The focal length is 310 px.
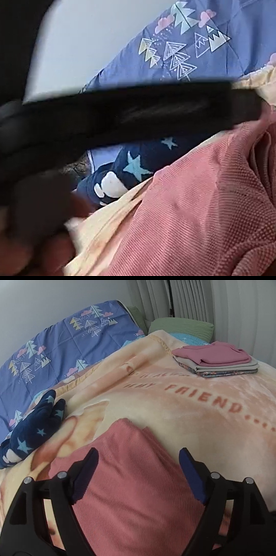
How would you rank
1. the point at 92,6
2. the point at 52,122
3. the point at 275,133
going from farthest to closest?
1. the point at 92,6
2. the point at 275,133
3. the point at 52,122

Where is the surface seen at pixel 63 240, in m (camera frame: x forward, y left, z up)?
(0.131, 0.034, -0.043)

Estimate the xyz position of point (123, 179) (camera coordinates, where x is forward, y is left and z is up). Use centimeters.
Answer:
(57.3, 2.7, -7.5)

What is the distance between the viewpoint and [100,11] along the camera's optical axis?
1420 millimetres

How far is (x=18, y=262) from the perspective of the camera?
0.382ft

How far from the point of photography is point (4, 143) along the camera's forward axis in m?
0.090

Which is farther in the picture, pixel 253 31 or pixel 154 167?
pixel 253 31

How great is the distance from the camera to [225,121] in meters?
0.106

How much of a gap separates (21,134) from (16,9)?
4.4 cm

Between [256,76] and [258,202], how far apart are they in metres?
0.608

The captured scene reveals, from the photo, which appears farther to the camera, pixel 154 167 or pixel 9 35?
pixel 154 167

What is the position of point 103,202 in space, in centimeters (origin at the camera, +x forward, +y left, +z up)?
(63.5, 7.4, -12.9)

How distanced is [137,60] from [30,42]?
3.977 ft

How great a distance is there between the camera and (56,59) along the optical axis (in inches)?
62.56

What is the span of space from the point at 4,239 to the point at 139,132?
0.070m

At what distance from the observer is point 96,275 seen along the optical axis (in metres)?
0.357

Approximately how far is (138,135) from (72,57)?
1.544 m

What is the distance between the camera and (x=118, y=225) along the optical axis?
0.434 metres

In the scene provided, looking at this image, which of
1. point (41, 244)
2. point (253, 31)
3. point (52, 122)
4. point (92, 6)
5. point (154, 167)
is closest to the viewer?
point (52, 122)

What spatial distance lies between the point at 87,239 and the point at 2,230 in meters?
0.411

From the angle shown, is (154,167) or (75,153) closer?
(75,153)

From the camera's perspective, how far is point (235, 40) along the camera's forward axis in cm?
103.3

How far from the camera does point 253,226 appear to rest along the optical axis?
132 millimetres
